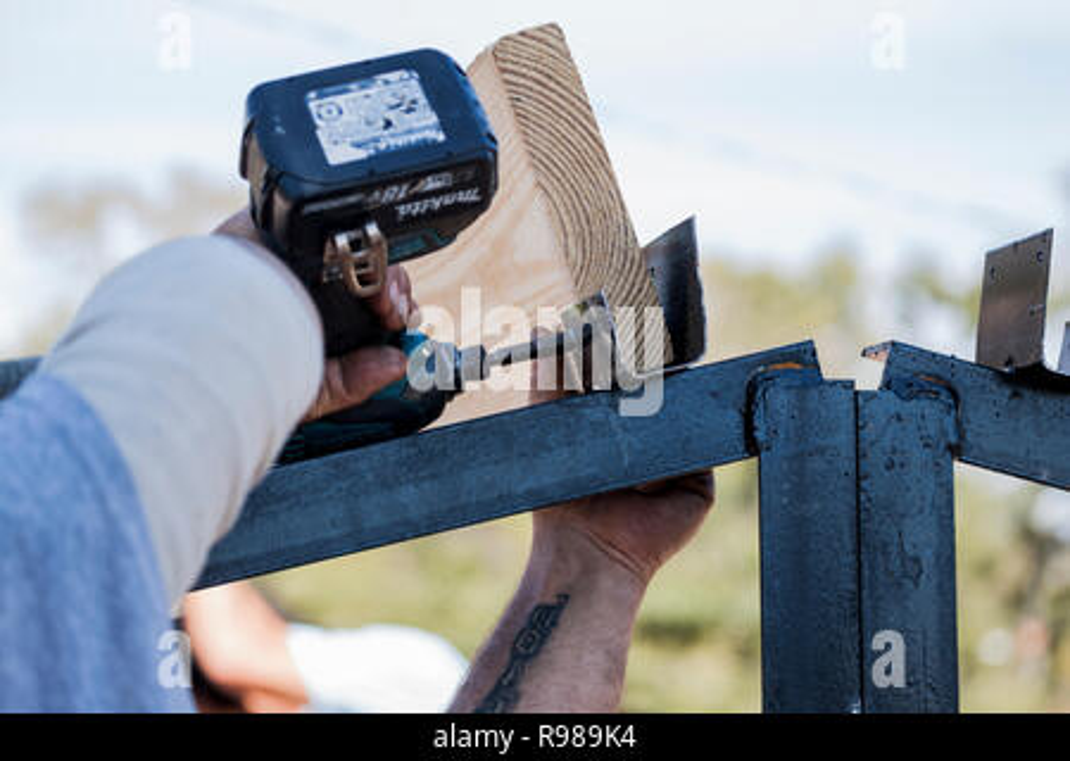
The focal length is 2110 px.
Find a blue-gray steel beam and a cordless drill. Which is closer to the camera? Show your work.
Blue-gray steel beam: at (493, 467), depth ≈ 126.4 cm
Cordless drill: at (369, 208), depth ≈ 112.8 cm
Comparison: 112.8 < 126.4
Answer: cordless drill
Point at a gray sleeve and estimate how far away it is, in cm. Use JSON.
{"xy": [193, 384], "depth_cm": 90.9}
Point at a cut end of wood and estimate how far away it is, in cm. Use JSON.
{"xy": [574, 179], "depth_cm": 133.3}
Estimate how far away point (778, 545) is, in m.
1.25
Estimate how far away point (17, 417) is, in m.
0.89
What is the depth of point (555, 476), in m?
1.26
